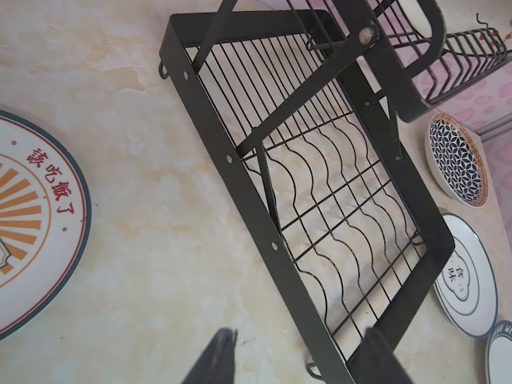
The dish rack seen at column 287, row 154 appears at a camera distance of 42.7 cm.
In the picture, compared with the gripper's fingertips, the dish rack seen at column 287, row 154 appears higher.
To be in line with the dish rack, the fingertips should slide 1.3 cm to the left.
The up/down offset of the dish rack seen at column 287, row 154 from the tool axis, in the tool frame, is 8.5 cm down.
